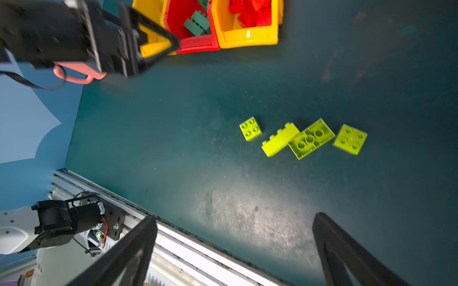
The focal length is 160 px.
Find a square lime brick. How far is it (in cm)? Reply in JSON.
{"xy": [350, 139], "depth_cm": 24.2}
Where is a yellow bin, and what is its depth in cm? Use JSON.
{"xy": [234, 37], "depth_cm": 31.7}
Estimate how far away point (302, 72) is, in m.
0.299
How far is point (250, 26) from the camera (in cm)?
33.1
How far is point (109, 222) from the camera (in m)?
0.422
